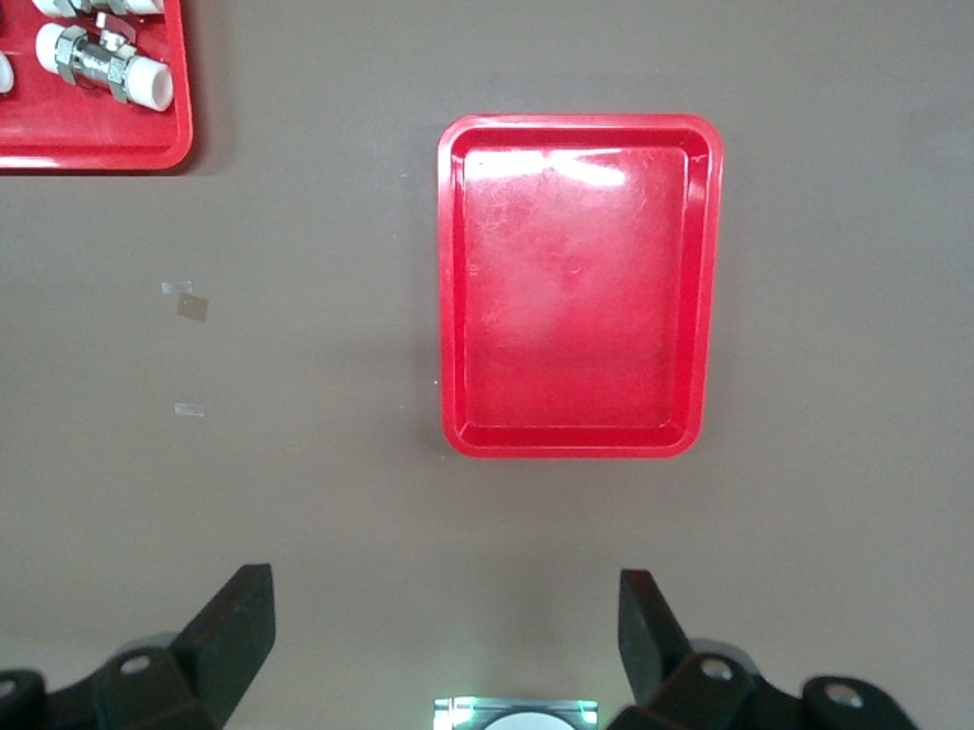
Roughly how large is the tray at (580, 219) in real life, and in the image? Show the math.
Real size ≈ 32.6 cm
Edges: (580, 116), (580, 455)
Size in pixels = 455 - 116 = 339 px
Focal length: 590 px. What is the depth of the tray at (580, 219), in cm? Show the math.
Depth = focal length * real size / size in pixels = 590 * 32.6 / 339 = 56.7 cm
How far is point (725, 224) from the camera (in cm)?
57.8
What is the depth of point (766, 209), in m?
0.574
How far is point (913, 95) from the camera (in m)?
0.549
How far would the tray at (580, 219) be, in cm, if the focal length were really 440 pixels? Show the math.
Depth = focal length * real size / size in pixels = 440 * 32.6 / 339 = 42.3 cm
